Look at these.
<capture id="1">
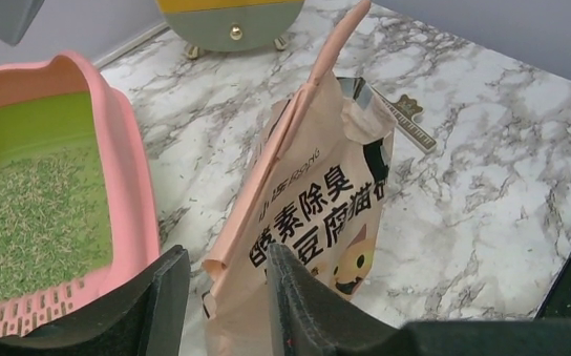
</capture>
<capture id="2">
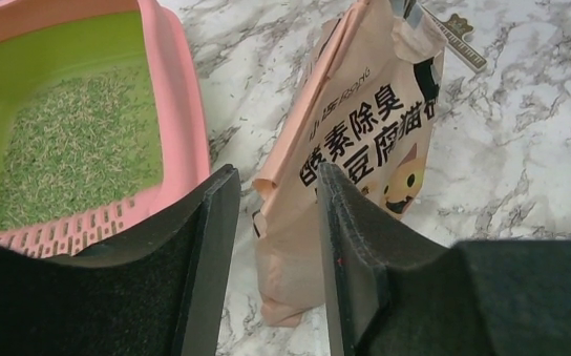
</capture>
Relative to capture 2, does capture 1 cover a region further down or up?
up
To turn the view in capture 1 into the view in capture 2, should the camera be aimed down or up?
down
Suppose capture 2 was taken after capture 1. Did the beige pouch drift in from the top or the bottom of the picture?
the bottom
